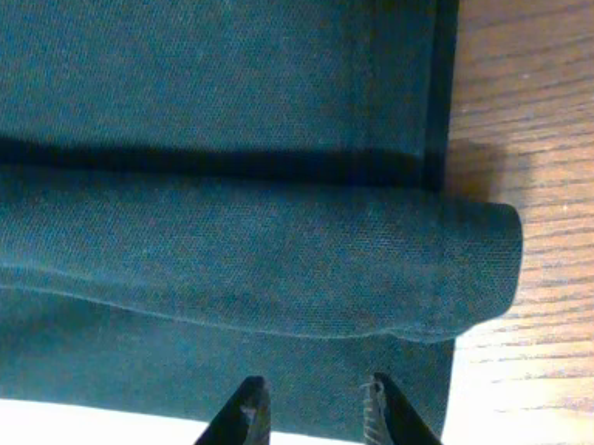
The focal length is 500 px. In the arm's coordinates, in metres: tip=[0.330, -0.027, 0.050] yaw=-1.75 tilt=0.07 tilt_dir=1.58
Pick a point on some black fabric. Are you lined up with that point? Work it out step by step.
Black fabric: pixel (70, 264)
Where the gripper would land: (325, 303)
Offset right in the picture ~ -0.068 m
Offset up in the picture ~ 0.008 m
Picture right, in the arm's axes = (cos(yaw), sin(yaw)) = (cos(-1.75), sin(-1.75)) = (-0.178, -0.984)
Picture up, in the arm's axes = (-sin(yaw), cos(yaw)) = (0.984, -0.178)
Move = offset right * picture right + offset up * picture up = -0.068 * (-0.178, -0.984) + 0.008 * (0.984, -0.178) = (0.020, 0.065) m
Target = tip + move = (0.330, -0.027) + (0.020, 0.065) = (0.350, 0.038) m
Distance to move = sqrt(0.020**2 + 0.065**2) = 0.068 m
Lined up (within 0.02 m)? 0.068 >= 0.02, so no
